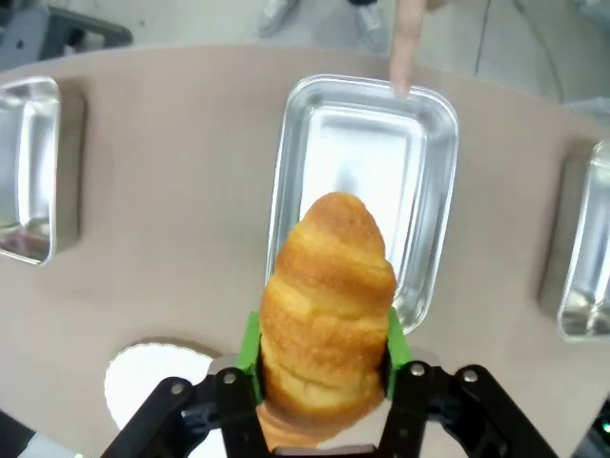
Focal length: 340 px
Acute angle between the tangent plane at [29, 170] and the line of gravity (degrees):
89 degrees
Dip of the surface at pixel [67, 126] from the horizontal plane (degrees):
80 degrees
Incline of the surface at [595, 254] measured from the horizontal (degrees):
0 degrees
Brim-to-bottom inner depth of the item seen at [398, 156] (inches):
2.2 in
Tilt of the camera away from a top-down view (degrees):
11 degrees
